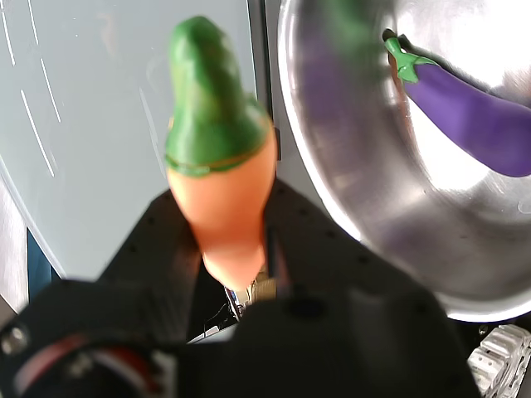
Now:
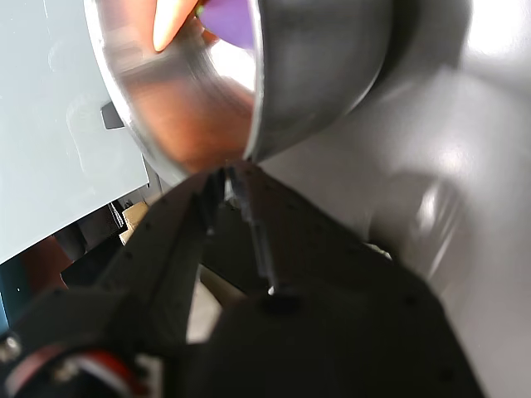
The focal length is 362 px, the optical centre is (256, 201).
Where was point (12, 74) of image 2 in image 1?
[156, 99]
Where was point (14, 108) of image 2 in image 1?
[156, 136]
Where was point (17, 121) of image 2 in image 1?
[158, 151]
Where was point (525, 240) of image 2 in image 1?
out of view
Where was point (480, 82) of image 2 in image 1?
out of view
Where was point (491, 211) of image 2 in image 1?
out of view
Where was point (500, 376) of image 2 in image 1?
out of view
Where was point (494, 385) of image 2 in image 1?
out of view
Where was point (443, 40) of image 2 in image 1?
out of view
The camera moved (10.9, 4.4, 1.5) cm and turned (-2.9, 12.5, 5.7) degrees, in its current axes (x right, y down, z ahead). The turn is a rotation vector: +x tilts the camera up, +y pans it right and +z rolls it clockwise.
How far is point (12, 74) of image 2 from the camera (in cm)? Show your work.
Same point in image 1: (156, 99)
Lens distortion: too large to triangulate
Estimated depth ~ 36.4 cm
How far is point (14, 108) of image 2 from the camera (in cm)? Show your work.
Same point in image 1: (156, 136)
Lens distortion: too large to triangulate
Estimated depth ~ 39.0 cm
